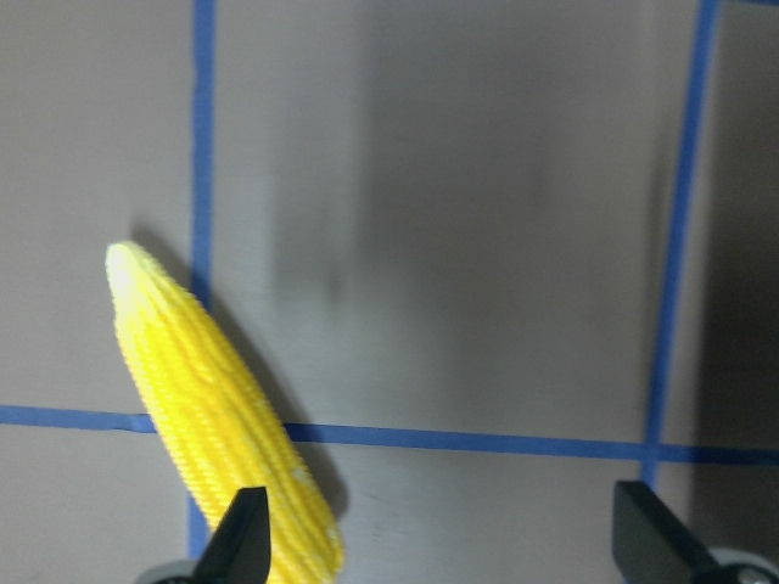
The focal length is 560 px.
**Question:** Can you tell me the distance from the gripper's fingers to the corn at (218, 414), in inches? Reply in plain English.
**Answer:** The distance from the fingertips to the corn at (218, 414) is 5.2 inches.

